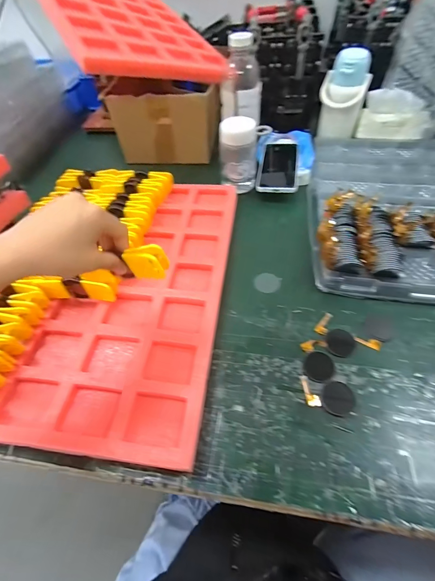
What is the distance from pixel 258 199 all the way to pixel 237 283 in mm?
242

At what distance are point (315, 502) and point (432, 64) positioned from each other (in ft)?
2.505

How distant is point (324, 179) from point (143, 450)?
23.27 inches

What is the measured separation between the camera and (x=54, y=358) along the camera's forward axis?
0.387m

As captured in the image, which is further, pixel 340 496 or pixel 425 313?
pixel 425 313

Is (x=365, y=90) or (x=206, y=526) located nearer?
(x=206, y=526)

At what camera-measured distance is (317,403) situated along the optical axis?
0.347m

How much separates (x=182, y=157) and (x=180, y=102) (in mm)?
113

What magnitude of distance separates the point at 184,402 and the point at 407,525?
0.247 meters

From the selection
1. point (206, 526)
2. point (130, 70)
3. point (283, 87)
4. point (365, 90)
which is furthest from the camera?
point (283, 87)

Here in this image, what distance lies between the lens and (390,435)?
1.060ft

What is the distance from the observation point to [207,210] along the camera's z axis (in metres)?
0.551

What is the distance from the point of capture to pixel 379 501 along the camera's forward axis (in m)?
0.289

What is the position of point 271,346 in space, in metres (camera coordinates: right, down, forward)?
(0.073, 0.077, 0.397)

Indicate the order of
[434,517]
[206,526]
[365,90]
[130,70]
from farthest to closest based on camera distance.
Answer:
[365,90] → [130,70] → [206,526] → [434,517]

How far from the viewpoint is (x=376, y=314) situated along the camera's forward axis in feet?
1.379

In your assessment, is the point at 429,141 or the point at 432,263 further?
the point at 429,141

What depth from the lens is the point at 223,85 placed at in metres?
0.580

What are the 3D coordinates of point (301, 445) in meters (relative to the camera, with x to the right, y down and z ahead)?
(0.094, 0.172, 0.323)

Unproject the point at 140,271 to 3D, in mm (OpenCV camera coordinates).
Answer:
(-86, -21, 323)

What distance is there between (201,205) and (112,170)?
0.195 m

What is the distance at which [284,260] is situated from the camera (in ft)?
1.633

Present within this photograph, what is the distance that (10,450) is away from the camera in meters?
0.336
